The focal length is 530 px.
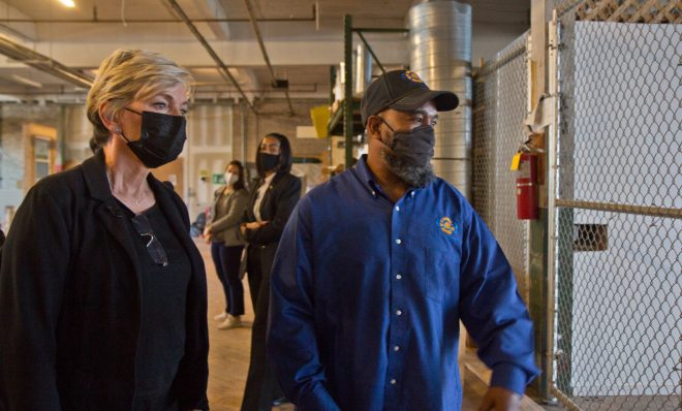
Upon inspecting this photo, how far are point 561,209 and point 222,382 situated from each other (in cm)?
279

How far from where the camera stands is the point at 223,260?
18.9ft

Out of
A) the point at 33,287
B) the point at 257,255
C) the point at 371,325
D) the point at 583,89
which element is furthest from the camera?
the point at 257,255

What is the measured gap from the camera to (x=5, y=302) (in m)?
1.19

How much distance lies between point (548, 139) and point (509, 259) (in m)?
0.96

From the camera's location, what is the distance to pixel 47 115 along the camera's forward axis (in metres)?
15.3

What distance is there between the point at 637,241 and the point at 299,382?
267cm

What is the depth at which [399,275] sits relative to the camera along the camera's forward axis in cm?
144

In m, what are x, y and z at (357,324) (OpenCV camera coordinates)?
(0.04, 0.32, 1.43)

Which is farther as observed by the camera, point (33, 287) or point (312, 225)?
point (312, 225)

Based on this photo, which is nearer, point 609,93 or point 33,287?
point 33,287

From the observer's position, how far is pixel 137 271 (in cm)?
132

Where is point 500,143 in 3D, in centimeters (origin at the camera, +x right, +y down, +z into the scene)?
(114, -44, 380)

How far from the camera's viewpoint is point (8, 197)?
14.6m

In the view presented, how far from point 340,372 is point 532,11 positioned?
2.57 meters

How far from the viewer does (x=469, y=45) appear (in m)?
4.22

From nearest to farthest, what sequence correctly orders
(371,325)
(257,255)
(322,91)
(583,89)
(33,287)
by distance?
1. (33,287)
2. (371,325)
3. (583,89)
4. (257,255)
5. (322,91)

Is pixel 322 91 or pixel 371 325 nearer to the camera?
pixel 371 325

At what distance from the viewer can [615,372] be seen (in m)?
3.31

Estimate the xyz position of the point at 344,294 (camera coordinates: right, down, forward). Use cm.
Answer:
(1, 24, 145)

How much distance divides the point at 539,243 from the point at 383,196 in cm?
182

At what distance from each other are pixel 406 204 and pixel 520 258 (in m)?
2.17

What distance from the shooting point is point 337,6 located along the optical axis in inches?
338
